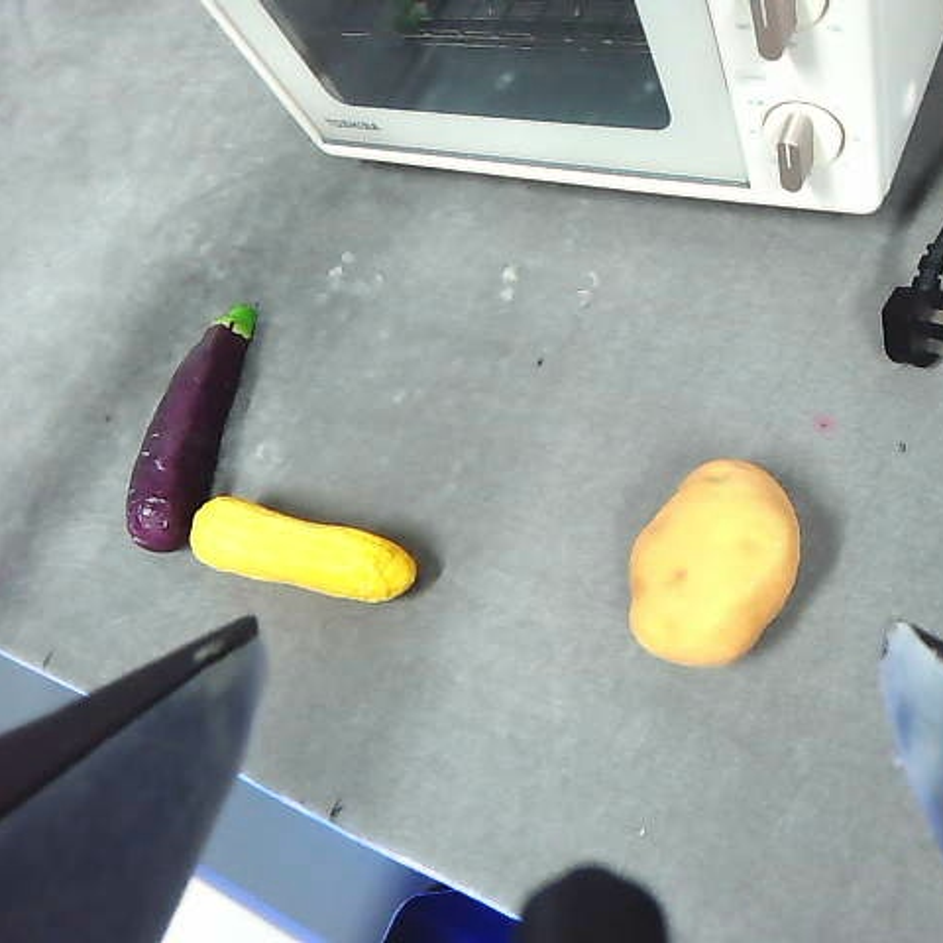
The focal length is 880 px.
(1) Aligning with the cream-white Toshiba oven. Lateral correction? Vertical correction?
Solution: Right: 1.3 centimetres; up: 9.1 centimetres
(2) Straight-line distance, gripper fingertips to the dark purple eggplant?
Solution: Approx. 44.3 centimetres
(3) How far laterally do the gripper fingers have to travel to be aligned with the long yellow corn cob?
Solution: Left: 13.7 centimetres
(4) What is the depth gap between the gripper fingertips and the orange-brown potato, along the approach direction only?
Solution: Approx. 20.0 centimetres
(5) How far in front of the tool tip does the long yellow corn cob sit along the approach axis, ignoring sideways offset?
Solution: Approx. 28.5 centimetres
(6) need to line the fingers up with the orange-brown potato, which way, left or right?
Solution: Right
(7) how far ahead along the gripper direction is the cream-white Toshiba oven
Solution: Approx. 34.7 centimetres
